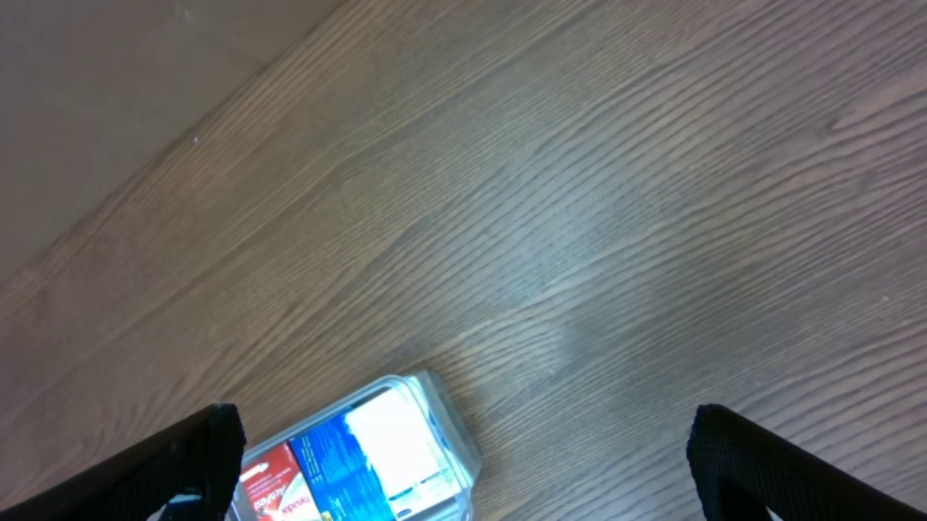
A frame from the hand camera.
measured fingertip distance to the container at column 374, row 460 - 0.381 m
